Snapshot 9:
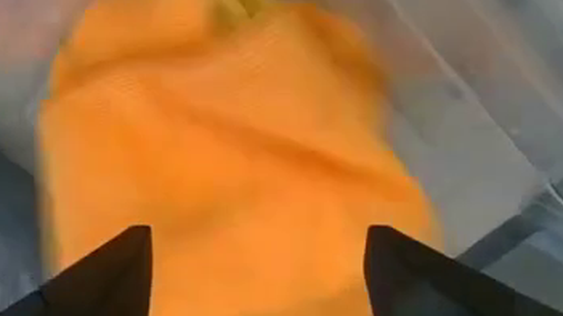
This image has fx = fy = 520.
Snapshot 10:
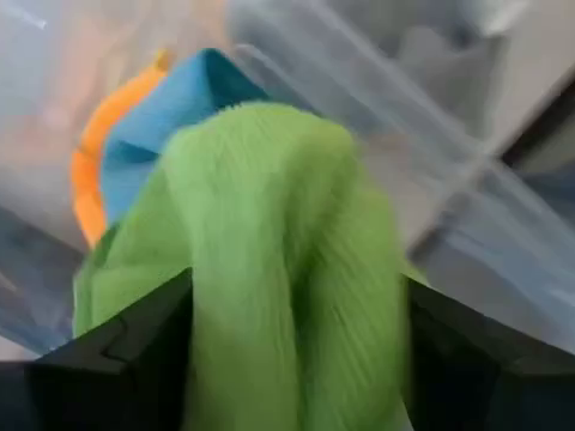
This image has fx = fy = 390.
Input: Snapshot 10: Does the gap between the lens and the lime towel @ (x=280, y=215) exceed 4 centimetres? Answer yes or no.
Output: yes
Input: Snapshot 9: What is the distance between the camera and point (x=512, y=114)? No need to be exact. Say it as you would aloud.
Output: thirty-two centimetres
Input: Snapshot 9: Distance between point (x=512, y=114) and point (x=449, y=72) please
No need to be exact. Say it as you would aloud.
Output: six centimetres
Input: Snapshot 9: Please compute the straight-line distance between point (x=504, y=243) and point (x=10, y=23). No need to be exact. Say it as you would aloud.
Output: thirty-three centimetres
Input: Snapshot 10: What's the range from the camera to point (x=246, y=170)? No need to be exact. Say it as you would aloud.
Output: nine centimetres
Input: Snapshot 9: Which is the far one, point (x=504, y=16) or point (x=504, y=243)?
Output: point (x=504, y=243)
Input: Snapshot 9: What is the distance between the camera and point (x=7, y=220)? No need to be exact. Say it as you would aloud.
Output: twenty-eight centimetres
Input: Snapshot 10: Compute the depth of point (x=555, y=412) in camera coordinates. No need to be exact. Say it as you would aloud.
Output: five centimetres
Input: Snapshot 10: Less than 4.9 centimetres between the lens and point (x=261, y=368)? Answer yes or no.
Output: no
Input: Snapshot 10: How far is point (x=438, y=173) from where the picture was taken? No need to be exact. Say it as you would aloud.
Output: thirty-three centimetres
